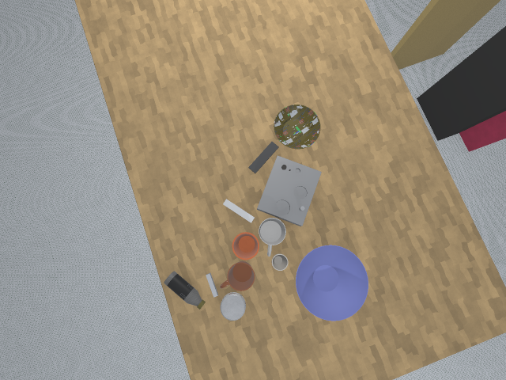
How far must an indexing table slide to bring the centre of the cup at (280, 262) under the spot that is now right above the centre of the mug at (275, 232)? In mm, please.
104 mm

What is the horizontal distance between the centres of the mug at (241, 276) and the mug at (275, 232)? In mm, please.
173 mm

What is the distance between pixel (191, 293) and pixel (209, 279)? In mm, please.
72 mm

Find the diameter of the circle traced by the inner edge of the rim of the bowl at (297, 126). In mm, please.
167 mm

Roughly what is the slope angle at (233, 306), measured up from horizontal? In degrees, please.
0 deg

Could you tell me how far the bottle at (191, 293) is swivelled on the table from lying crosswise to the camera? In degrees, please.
38 deg

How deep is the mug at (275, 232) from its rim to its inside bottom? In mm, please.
83 mm

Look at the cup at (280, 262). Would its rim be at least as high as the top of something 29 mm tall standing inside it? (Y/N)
Y

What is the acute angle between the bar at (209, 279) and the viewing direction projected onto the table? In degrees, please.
21 deg

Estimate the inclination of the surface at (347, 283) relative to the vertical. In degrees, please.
49 deg

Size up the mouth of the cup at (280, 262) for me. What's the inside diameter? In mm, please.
49 mm

